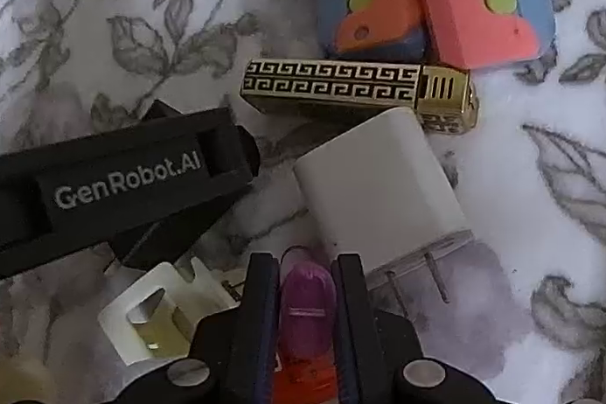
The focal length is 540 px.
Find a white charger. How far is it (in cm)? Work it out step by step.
Position in the image: (377, 192)
Edge pixels: (327, 248), (451, 188)
Size in pixels = sqrt((451 - 327)^2 + (248 - 188)^2) = 138 px
Real size: about 3.9 cm
Distance = focal length * real size / size in pixels = 540 * 3.9 / 138 = 15.3 cm
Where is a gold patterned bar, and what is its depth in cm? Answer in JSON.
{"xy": [338, 90], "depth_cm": 17.7}
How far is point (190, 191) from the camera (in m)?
0.109
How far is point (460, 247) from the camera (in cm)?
16.1
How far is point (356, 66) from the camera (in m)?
0.178
